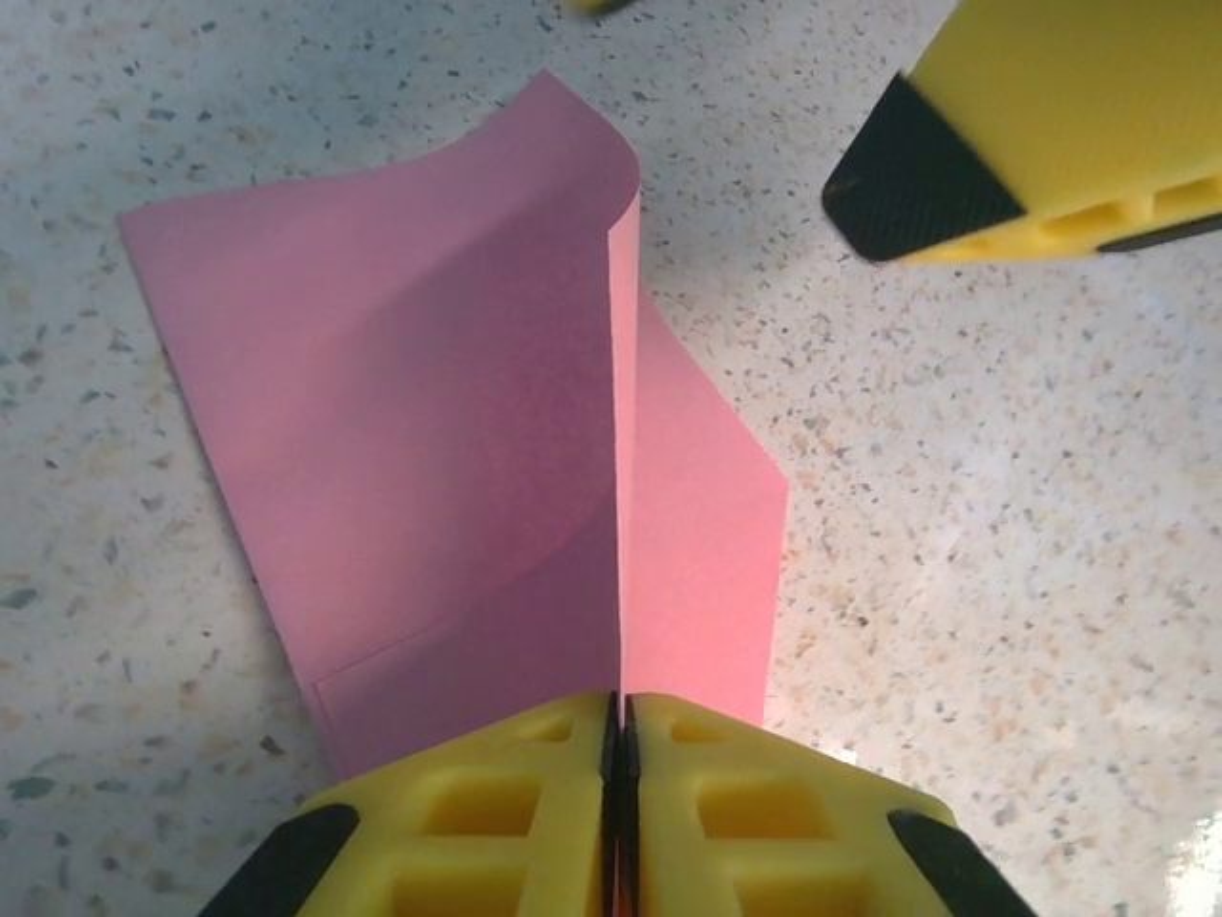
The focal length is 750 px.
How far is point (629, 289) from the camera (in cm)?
16.6
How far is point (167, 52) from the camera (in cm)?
15.5
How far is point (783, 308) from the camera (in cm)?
18.0
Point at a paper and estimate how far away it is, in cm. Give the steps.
Position in the image: (503, 507)
Edges: (243, 544), (695, 369)
Size in the image = √((695 − 243)² + (544 − 369)²) = 485 px
Real size ≈ 9.5 cm
Distance = focal length × real size ÷ size in the image = 750 × 9.5 ÷ 485 = 14.7 cm
